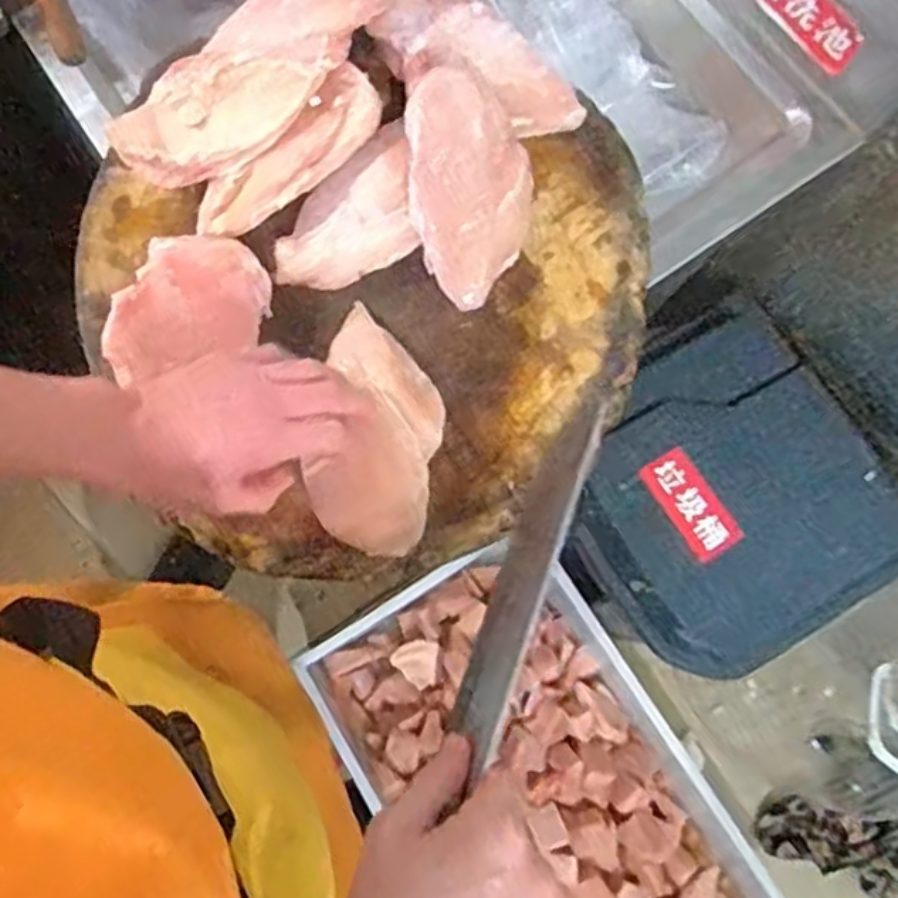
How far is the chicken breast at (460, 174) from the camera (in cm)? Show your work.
Opposite edges: (460, 67), (475, 310)
Real size ≈ 17.7 cm
Apparent size = √((475 - 460)² + (310 - 67)²) = 243 px
Focal length ≈ 860 px
Distance = focal length · real size / apparent size = 860 · 17.7 / 243 = 62.6 cm
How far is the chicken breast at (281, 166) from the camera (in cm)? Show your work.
Opposite edges: (200, 234), (371, 81)
Real size ≈ 17.0 cm
Apparent size = √((371 - 200)² + (234 - 81)²) = 229 px
Distance = focal length · real size / apparent size = 860 · 17.0 / 229 = 63.8 cm
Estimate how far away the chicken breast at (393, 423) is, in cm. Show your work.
Opposite edges: (395, 337), (348, 546)
Real size ≈ 14.4 cm
Apparent size = √((395 - 348)² + (546 - 337)²) = 214 px
Distance = focal length · real size / apparent size = 860 · 14.4 / 214 = 57.9 cm
